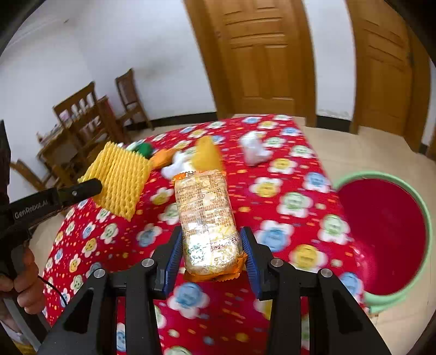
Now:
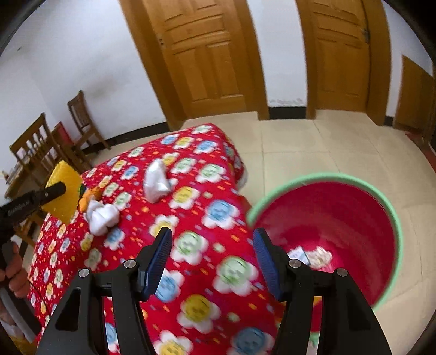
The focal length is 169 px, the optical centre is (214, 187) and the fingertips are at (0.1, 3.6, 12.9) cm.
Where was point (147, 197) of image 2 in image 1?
[249, 159]
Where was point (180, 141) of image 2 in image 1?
[264, 123]
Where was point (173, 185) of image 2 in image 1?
[270, 155]
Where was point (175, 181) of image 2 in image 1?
[270, 152]
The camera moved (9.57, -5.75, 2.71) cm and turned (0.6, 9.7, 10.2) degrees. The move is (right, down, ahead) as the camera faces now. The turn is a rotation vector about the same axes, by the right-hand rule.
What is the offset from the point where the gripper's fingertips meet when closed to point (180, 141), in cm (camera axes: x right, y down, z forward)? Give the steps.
In image 1: (264, 123)
Lens distortion: too large to triangulate
Estimated depth ≈ 33.5 cm
Right of the camera ≈ -7.0 cm
Down from the camera ≈ -9.3 cm
From the fingertips = (right, down, depth) - fingertips = (-7.0, -9.3, 33.5) - (0.1, 3.6, 12.9) = (-7.1, -12.9, 20.6) cm
Is that point where the fingertips would close? no
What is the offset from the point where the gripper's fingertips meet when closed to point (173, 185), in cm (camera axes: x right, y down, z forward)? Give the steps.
In image 1: (270, 155)
Lens distortion: small
With the camera's turn undone = (270, 155) rotated by (-0.6, -9.7, -10.2) degrees = (234, 151)
Disparity in x = 234 - 173 = 61 px
Pixels from centre = 234 - 214 = 20 px
Depth = (focal length · move right - pixels from centre · move ahead) / disparity = (169 · 9.57 - 20 · 2.71) / 61 = (1617.33 - 54.2) / 61 = 1563.13 / 61 = 25.6 cm
Right of the camera = (x - centre x) · depth / focal length = (173 - 214) · 25.6 / 169 = -6.2 cm
Down from the camera = (y - centre y) · depth / focal length = (185 - 187) · 25.6 / 169 = -0.3 cm
From the fingertips = (right, down, depth) - fingertips = (-6.2, -0.3, 25.6) - (0.1, 3.6, 12.9) = (-6.3, -3.9, 12.7) cm
Is that point where the fingertips would close? no
